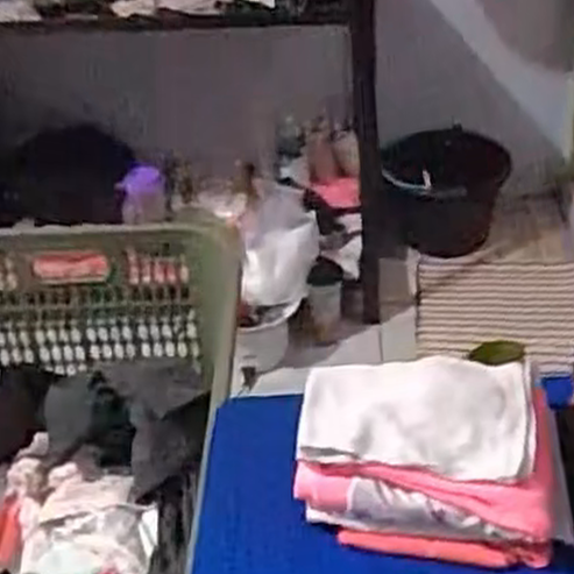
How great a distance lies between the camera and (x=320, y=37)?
181.6 centimetres

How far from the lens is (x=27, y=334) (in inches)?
48.10

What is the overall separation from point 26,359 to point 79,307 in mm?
101

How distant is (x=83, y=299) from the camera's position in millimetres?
1196

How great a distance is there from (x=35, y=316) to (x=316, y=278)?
0.739m

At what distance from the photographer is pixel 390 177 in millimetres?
2314

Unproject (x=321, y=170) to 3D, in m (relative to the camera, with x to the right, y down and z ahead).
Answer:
(0.085, -0.283, 2.247)

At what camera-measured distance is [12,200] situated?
208.5cm

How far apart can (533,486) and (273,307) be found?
49.63 inches

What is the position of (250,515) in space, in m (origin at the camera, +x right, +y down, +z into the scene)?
(-0.029, 0.187, 0.784)

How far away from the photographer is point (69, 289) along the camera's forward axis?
1.187 m

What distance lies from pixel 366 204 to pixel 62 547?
1.390m

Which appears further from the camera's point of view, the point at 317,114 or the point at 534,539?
the point at 317,114

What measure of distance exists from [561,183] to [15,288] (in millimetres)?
1675

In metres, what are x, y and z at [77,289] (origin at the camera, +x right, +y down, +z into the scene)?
(-0.262, 0.002, 1.186)

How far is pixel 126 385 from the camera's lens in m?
1.093

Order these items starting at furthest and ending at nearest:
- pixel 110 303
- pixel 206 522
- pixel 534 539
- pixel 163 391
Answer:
pixel 110 303 → pixel 163 391 → pixel 206 522 → pixel 534 539

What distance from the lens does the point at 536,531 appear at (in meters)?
0.675

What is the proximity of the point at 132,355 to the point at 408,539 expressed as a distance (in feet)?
1.910

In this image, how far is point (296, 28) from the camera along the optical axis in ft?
5.785

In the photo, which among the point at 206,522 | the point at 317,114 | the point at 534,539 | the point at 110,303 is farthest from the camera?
the point at 317,114

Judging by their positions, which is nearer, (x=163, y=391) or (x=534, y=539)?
(x=534, y=539)

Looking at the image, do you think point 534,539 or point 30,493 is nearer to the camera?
point 534,539
